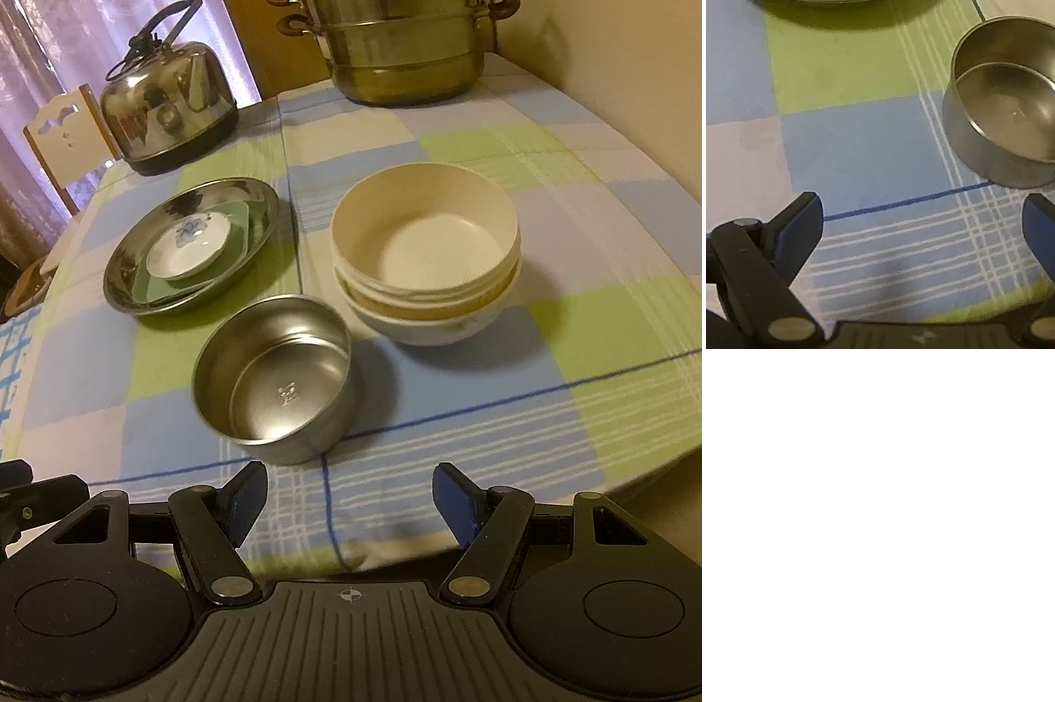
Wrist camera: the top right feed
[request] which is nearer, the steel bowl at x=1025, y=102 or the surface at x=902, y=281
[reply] the surface at x=902, y=281
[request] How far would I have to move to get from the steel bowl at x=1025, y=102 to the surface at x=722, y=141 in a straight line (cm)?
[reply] 21 cm
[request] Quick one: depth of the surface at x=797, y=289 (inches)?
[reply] 10 in
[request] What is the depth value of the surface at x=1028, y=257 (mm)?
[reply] 267 mm
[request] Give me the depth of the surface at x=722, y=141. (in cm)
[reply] 28 cm
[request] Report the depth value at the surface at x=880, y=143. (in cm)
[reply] 29 cm
